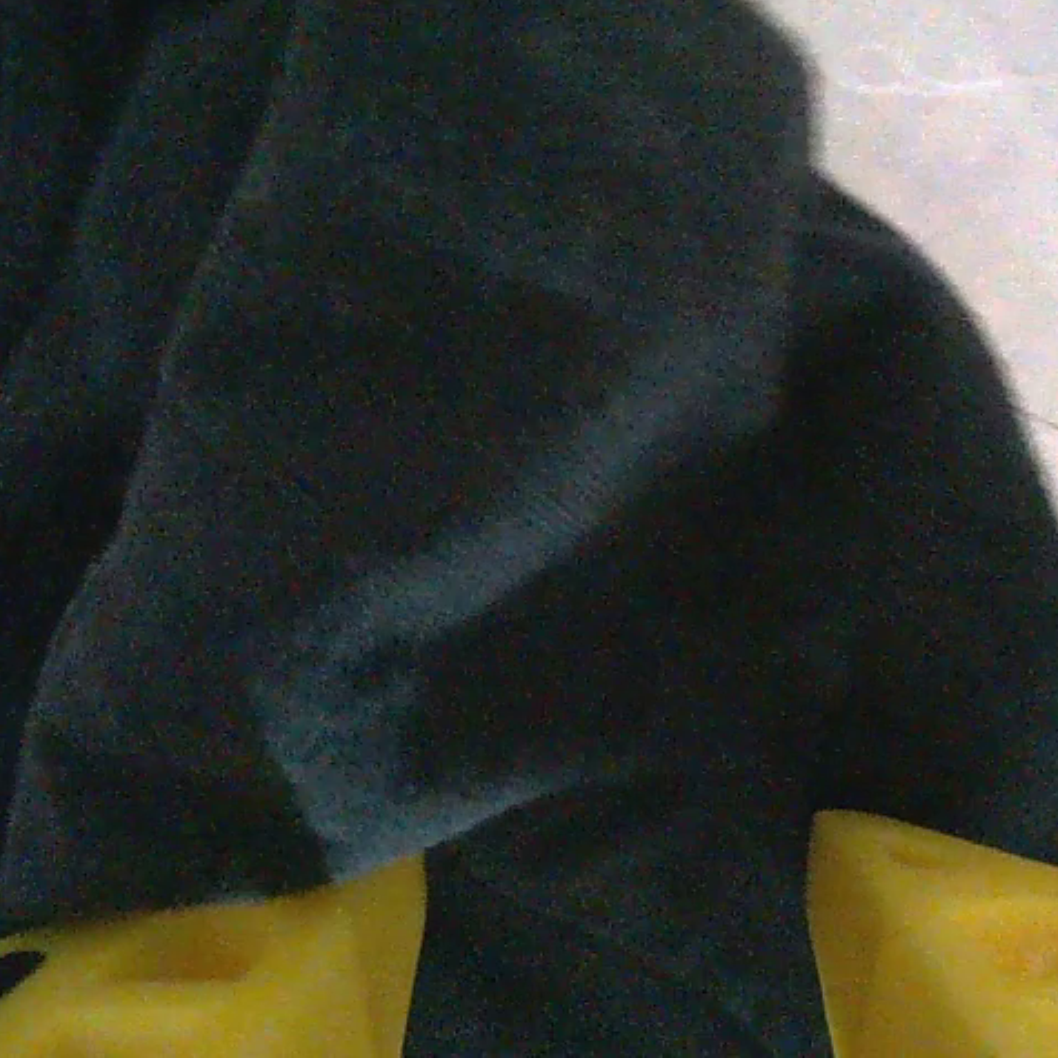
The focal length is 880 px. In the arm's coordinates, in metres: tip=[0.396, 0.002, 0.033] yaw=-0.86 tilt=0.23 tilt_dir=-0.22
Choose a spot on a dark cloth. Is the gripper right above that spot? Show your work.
Dark cloth: pixel (445, 456)
Going straight down, the gripper lands at: (597, 799)
Offset right in the image ≈ -0.015 m
Offset up in the image ≈ 0.045 m
Image right, in the arm's axes = (cos(yaw), sin(yaw)) = (cos(-0.86), sin(-0.86)) = (0.652, -0.758)
Image up, in the arm's axes = (-sin(yaw), cos(yaw)) = (0.758, 0.652)
Move = offset right * image right + offset up * image up = -0.015 * (0.652, -0.758) + 0.045 * (0.758, 0.652) = (0.024, 0.041) m
Target = tip + move = (0.396, 0.002) + (0.024, 0.041) = (0.420, 0.043) m
Distance to move = sqrt(0.024^2 + 0.041^2) = 0.048 m
Lined up (within 0.02 m)? 0.048 >= 0.02, so no
